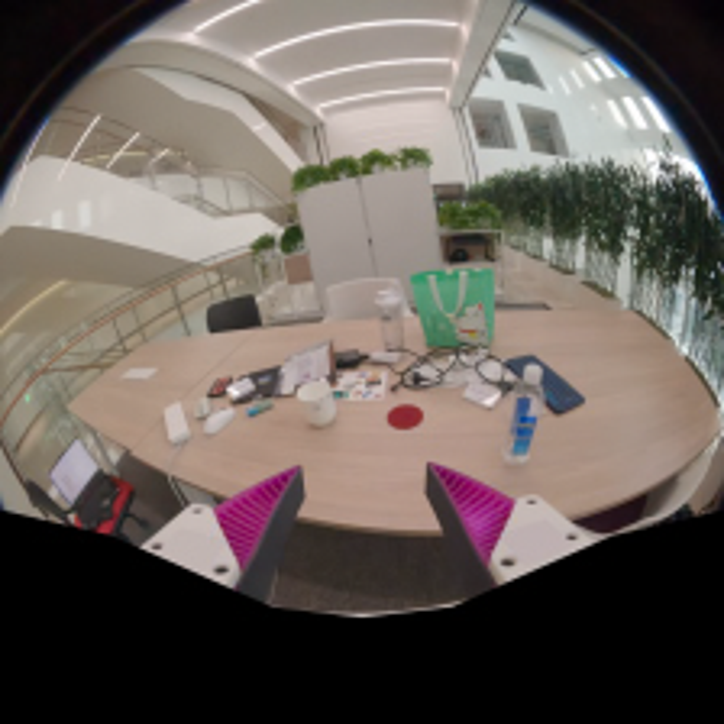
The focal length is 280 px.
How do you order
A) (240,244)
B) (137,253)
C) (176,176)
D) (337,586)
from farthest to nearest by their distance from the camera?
1. (240,244)
2. (176,176)
3. (137,253)
4. (337,586)

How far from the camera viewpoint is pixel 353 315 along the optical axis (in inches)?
57.42

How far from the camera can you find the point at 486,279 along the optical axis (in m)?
0.799

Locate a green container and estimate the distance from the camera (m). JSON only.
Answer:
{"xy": [437, 311], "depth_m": 0.911}

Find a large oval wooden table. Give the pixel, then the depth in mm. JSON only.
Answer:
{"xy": [357, 460], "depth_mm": 588}

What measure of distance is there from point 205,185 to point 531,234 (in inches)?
215.61

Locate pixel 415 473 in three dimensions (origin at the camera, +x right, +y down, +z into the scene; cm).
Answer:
(10.3, 22.7, 52.9)

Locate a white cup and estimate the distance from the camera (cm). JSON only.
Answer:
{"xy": [321, 402], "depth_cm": 66.8}

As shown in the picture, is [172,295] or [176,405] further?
[172,295]

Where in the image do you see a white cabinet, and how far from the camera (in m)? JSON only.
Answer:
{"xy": [363, 221], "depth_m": 2.858}

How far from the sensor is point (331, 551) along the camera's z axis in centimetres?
131.2

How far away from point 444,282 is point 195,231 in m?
4.249

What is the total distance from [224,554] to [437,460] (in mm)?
537

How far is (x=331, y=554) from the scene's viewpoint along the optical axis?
50.83 inches

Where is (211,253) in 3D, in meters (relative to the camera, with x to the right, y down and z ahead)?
(-2.461, -1.727, 3.856)

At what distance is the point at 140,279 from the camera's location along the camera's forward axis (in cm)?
282.3

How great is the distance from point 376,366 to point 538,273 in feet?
12.398

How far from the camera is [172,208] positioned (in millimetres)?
2945

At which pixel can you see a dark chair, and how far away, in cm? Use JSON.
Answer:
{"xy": [234, 315], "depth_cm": 191.5}

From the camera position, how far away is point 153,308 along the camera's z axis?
300.7cm

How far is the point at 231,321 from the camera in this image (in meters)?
1.911

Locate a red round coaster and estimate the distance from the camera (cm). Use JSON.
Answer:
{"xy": [408, 415], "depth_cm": 69.2}

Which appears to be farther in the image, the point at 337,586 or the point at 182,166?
the point at 182,166
